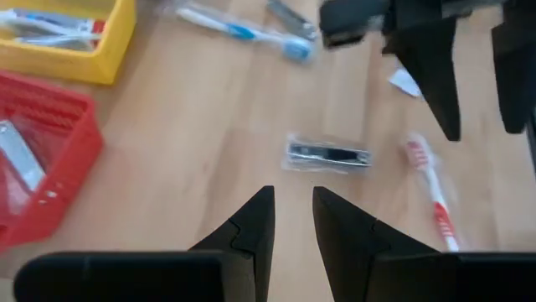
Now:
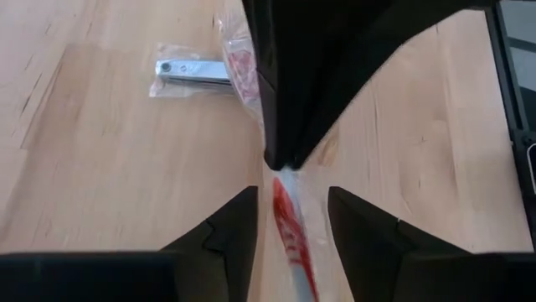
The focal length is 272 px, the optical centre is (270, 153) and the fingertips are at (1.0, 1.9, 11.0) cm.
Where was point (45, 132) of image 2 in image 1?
[217, 189]
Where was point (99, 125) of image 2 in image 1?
[249, 187]
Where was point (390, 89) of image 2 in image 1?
[450, 173]
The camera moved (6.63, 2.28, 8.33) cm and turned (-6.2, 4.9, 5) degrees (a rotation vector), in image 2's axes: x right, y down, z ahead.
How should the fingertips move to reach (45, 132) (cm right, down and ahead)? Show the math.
Same point in image 1: (217, 189)
Lens distortion: small
Corrected for the turn = (217, 189) rotated by (6.2, -4.9, -5) degrees = (195, 165)
Disparity in x = 195 - 45 = 150 px
Pixels from centre = 195 - 270 = -75 px
Depth = (focal length * move right - pixels from centre * move ahead) / disparity = (272 * 6.63 - (-75) * 8.33) / 150 = (1803.36 - (-624.75)) / 150 = 2428.11 / 150 = 16.2 cm
Right of the camera ~ -13.6 cm
Down from the camera ~ -1.2 cm
From the fingertips = (right, down, depth) - fingertips = (-13.6, -1.2, 16.2) - (1.0, 1.9, 11.0) = (-14.6, -3.1, 5.2) cm
Would the fingertips close on that exact spot? no
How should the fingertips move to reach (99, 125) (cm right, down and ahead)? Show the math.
Same point in image 1: (249, 187)
Lens distortion: small
Corrected for the turn = (249, 187) rotated by (6.2, -4.9, -5) degrees = (227, 160)
Disparity in x = 227 - 99 = 128 px
Pixels from centre = 227 - 270 = -43 px
Depth = (focal length * move right - pixels from centre * move ahead) / disparity = (272 * 6.63 - (-43) * 8.33) / 128 = (1803.36 - (-358.19)) / 128 = 2161.55 / 128 = 16.9 cm
Right of the camera = (x - centre x) * depth / focal length = (99 - 270) * 16.9 / 272 = -10.6 cm
Down from the camera = (y - centre y) * depth / focal length = (125 - 153) * 16.9 / 272 = -1.7 cm
From the fingertips = (right, down, depth) - fingertips = (-10.6, -1.7, 16.9) - (1.0, 1.9, 11.0) = (-11.6, -3.6, 5.9) cm
Would the fingertips close on that exact spot? no
